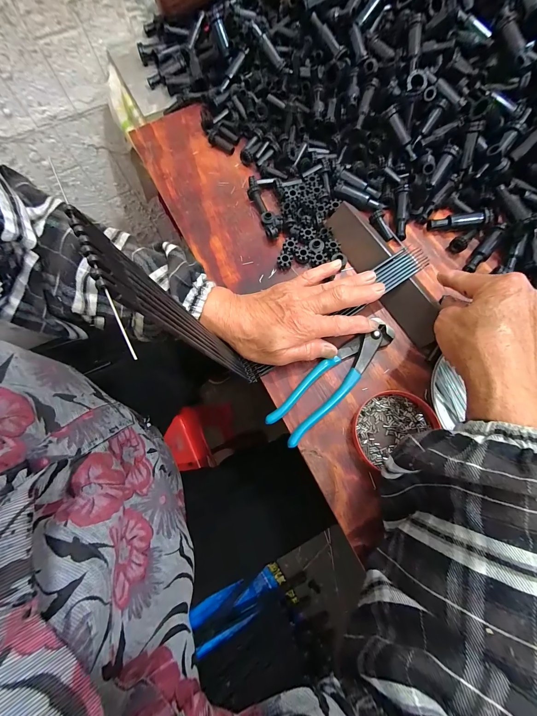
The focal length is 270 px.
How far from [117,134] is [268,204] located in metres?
0.497

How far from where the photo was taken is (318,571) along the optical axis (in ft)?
2.915

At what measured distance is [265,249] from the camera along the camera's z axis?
1.129 ft

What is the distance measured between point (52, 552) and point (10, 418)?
85mm

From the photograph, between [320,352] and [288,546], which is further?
[288,546]

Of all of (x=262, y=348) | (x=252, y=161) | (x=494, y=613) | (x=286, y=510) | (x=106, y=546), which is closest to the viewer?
(x=494, y=613)

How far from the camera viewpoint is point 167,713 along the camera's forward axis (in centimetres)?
12.6

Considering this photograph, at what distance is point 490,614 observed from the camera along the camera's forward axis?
0.465 ft

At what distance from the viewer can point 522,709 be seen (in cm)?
12.3

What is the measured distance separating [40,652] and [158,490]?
0.140 metres

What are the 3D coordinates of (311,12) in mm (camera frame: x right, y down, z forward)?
(57, -456, 362)

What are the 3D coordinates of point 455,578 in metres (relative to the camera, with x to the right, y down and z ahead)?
(0.106, 0.125, 0.154)

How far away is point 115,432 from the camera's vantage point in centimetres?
22.9

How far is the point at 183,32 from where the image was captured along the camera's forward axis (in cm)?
45.6

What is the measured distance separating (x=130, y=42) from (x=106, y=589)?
0.794 m

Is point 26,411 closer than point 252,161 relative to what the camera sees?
Yes

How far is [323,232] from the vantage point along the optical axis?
1.095ft

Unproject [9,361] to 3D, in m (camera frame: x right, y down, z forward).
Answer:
(-0.183, 0.002, 0.193)

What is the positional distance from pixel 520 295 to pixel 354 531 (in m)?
0.238

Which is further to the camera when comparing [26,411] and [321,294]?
[321,294]

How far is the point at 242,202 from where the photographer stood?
36.4cm

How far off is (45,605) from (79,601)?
0.68 inches

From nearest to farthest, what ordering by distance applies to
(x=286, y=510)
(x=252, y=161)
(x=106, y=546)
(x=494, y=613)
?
(x=494, y=613)
(x=106, y=546)
(x=252, y=161)
(x=286, y=510)
